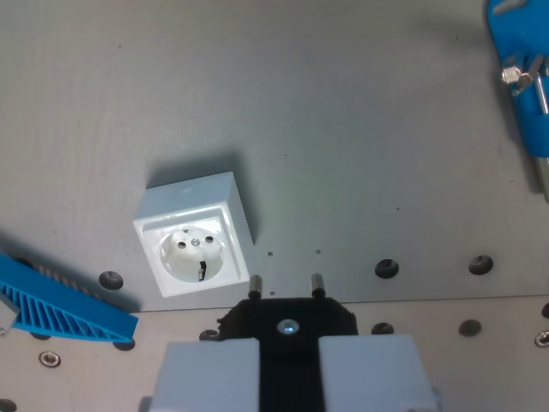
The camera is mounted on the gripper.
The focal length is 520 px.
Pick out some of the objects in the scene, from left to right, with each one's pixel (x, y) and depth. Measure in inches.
1. blue plastic fixture: [48, 306], 14.9 in
2. white power socket: [195, 234], 13.5 in
3. blue plastic bracket: [521, 33], 12.3 in

